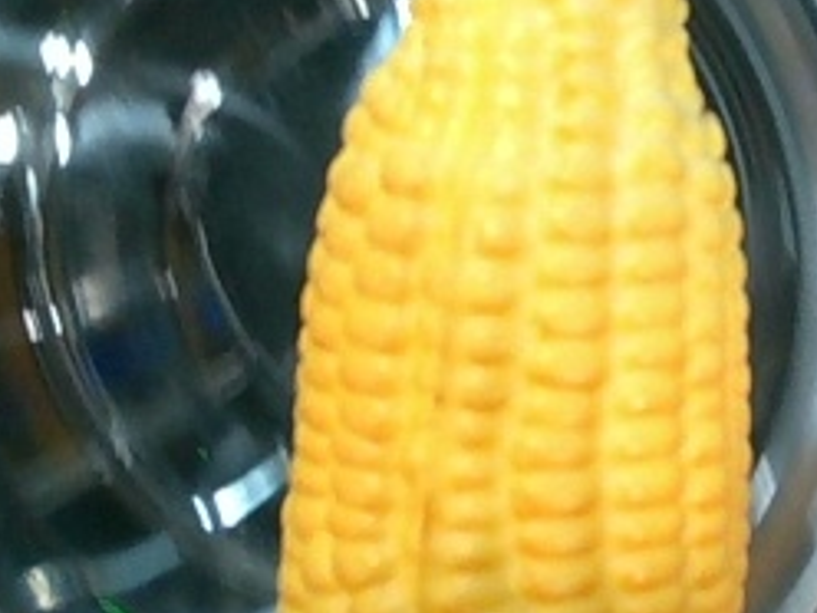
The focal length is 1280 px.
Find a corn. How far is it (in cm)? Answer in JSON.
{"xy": [508, 449], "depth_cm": 10.8}
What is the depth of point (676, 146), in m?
0.114
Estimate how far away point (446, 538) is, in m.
0.109
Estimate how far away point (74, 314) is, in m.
0.324
